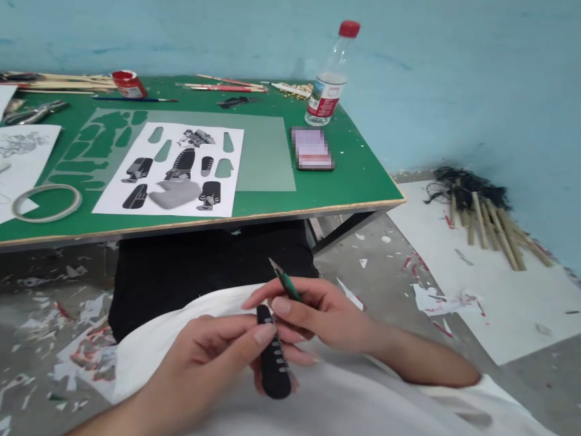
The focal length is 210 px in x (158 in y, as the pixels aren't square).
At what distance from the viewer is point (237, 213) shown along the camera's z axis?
1.167 ft

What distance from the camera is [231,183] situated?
0.383 metres

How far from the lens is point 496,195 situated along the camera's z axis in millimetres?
1368

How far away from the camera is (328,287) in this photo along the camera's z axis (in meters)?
0.214

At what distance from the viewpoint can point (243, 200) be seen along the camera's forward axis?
0.368 metres

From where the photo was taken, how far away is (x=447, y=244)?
127.1 centimetres

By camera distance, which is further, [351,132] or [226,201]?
[351,132]

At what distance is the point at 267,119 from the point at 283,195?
289 mm

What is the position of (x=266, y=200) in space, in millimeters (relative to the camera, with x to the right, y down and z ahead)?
(-44, -43, 377)

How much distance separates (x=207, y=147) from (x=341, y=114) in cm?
37.1

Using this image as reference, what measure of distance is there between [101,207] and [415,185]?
163.4cm

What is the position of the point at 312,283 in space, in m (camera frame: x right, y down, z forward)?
(0.021, 0.083, 0.213)

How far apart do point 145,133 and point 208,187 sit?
228 mm

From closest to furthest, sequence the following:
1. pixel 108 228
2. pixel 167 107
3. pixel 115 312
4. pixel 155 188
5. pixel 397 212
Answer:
pixel 108 228 → pixel 155 188 → pixel 115 312 → pixel 167 107 → pixel 397 212

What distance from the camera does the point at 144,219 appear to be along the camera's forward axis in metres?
0.329

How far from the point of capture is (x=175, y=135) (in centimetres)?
42.6

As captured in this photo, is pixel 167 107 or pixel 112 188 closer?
pixel 112 188

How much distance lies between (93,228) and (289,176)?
1.115ft

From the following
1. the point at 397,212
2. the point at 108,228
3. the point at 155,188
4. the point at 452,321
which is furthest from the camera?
the point at 397,212

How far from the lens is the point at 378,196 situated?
1.374ft

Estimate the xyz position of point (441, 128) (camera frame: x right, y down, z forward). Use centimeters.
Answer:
(84.1, -66.6, 119.2)

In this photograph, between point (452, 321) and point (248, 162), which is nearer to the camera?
point (248, 162)

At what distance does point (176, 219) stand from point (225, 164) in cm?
16.9
